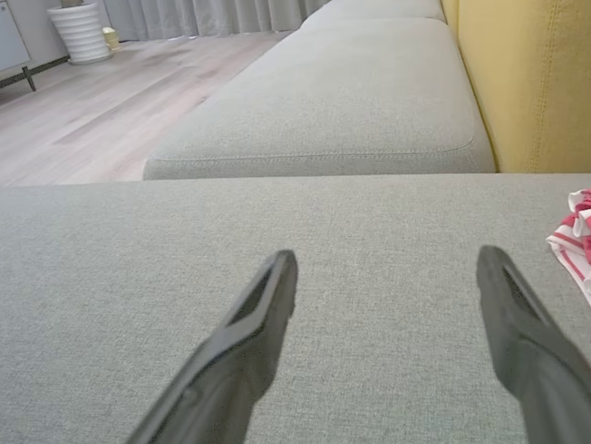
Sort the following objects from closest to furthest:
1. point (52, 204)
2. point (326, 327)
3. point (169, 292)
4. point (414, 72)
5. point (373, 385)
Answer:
point (373, 385), point (326, 327), point (169, 292), point (52, 204), point (414, 72)

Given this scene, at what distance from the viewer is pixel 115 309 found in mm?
353

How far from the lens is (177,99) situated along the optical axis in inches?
91.43

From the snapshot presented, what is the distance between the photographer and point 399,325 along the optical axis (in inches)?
11.12

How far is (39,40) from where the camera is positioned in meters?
3.306

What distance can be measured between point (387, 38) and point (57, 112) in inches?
73.73

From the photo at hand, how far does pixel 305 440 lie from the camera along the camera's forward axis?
23.5cm

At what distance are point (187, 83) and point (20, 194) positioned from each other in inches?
82.08

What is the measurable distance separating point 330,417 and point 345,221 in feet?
0.636

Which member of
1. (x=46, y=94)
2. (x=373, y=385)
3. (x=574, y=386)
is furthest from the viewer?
(x=46, y=94)

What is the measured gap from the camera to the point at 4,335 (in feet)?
1.163

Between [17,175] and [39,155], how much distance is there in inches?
7.16

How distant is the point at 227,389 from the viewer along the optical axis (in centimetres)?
7.6

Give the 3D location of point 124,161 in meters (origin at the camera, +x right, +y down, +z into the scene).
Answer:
(-0.584, -0.211, 1.691)

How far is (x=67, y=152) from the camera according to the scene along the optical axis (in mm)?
1860

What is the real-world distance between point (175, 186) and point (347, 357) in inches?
14.03

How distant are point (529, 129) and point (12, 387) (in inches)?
22.97

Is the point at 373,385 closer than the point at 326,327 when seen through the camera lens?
Yes

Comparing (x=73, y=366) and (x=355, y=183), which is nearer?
(x=73, y=366)

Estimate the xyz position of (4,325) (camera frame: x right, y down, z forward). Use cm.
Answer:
(-21.0, 7.6, 36.5)

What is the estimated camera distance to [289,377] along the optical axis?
0.879 feet

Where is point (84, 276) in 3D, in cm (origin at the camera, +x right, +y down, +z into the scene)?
(-16.8, 4.4, 39.7)

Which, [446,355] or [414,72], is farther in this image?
[414,72]
